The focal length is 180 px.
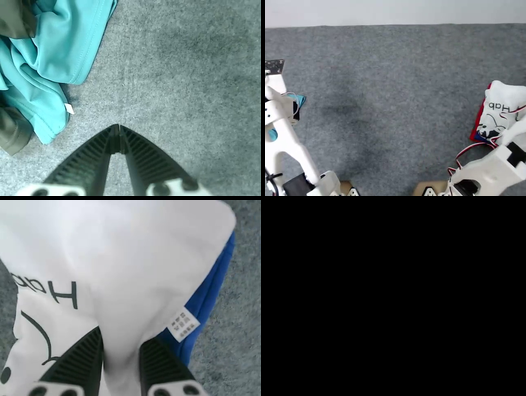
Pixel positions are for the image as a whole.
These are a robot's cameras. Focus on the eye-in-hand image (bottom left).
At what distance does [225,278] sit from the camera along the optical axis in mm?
191

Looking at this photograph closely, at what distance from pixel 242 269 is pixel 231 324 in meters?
0.06

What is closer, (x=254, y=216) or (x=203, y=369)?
(x=254, y=216)

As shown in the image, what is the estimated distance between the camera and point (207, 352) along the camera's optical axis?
0.21 meters

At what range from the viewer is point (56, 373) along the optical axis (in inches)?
3.20

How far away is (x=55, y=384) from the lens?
75mm

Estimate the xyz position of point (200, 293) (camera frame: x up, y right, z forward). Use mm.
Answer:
(4, 48, 135)

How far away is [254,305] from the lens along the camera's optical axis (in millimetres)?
202

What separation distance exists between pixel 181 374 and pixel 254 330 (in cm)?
16.9

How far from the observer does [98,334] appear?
0.12 m

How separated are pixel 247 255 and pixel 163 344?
145 mm

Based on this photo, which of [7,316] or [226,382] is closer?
[7,316]

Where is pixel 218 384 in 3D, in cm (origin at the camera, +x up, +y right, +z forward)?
(-10.5, 10.2, 22.4)

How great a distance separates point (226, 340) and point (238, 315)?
0.03 m

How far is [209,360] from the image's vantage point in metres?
0.21

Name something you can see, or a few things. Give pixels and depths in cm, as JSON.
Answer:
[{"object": "blue shirt", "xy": [207, 302], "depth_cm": 13.7}]

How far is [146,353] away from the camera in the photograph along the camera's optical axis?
0.10 meters

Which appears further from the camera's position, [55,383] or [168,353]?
[168,353]
